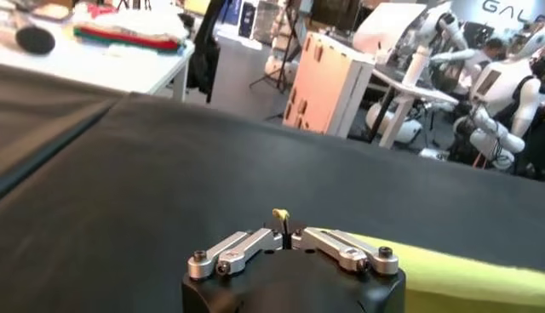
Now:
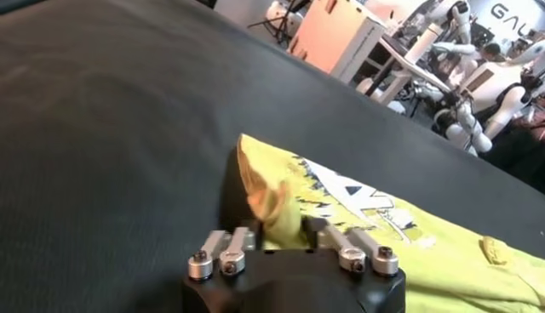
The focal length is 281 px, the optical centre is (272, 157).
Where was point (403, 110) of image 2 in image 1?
[419, 126]
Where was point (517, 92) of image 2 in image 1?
[532, 84]
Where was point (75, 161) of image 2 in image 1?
out of view
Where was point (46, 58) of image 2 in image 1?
[54, 215]
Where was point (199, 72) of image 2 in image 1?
[193, 179]
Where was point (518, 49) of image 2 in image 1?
[518, 44]
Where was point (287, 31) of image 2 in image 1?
[287, 80]
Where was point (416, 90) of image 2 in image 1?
[426, 106]
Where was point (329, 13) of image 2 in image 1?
[318, 61]
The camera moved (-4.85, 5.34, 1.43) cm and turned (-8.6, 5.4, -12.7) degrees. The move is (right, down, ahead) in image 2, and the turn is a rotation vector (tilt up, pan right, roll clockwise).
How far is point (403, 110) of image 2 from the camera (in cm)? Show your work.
In image 1: (419, 126)
Lens distortion: small
Without the rotation = (419, 126) rotated by (8.6, -5.4, 12.7) degrees = (397, 115)
Disparity in x = 397 − 403 = -6 px, too small to triangulate
Depth ≈ 295.0 cm
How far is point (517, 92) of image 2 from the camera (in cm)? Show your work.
In image 1: (532, 84)
Lens distortion: small
Without the rotation = (532, 84) rotated by (8.6, -5.4, 12.7) degrees = (508, 100)
Disparity in x = 508 − 517 = -9 px, too small to triangulate
Depth ≈ 171.1 cm
